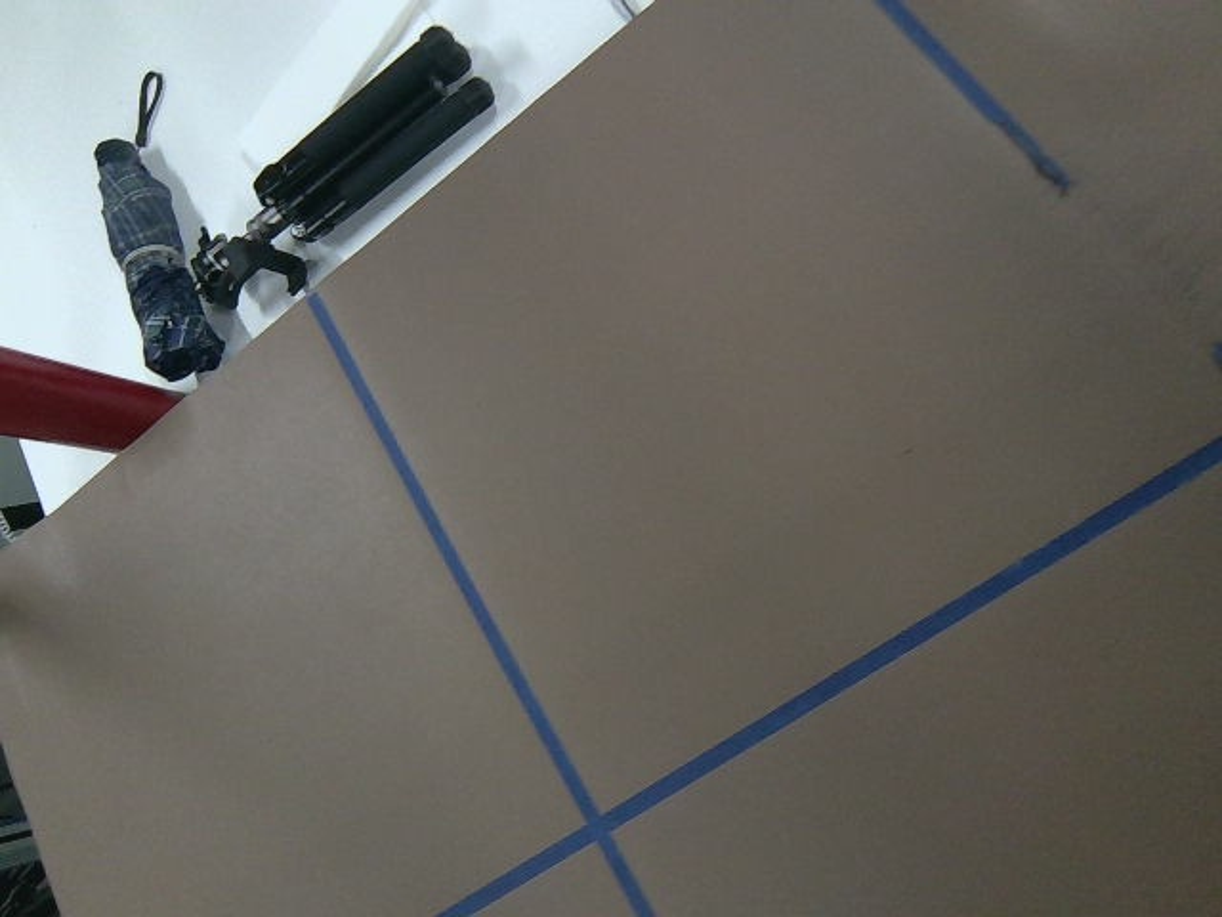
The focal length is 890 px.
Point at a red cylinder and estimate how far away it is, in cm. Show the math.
Position in the image: (52, 402)
Opposite edges: (72, 445), (91, 371)
Apparent span = √((91 - 72)² + (445 - 371)²) = 76 px
Real span ≈ 5.9 cm
Distance = focal length × real span / apparent span = 890 × 5.9 / 76 = 69.1 cm
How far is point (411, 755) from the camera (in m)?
0.549
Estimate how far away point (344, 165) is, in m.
0.709
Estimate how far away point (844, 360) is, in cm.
48.6
